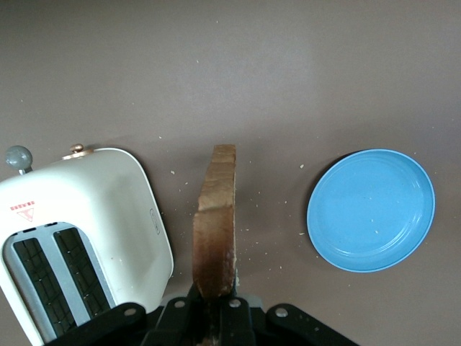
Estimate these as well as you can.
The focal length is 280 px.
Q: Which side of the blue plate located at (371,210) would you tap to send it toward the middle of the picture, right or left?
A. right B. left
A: A.
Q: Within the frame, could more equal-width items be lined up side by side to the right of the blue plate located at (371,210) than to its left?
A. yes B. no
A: B.
